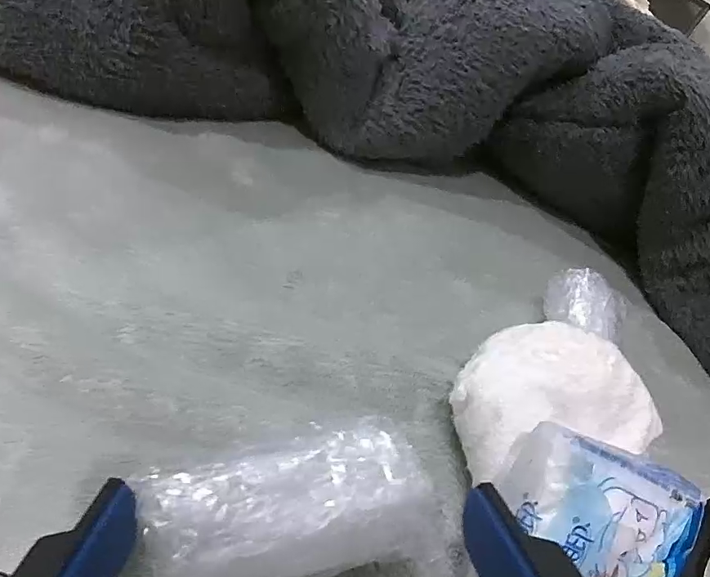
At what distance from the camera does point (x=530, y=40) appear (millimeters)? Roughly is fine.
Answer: ~253 mm
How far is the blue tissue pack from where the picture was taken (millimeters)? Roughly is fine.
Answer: ~109 mm
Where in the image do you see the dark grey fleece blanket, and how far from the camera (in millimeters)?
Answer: (x=302, y=17), 232 mm
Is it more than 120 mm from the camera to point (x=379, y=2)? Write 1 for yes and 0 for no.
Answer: 1
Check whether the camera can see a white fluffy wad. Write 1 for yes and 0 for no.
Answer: 1
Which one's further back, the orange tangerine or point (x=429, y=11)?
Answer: not in the image
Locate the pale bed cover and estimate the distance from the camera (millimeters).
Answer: (x=139, y=303), 156 mm
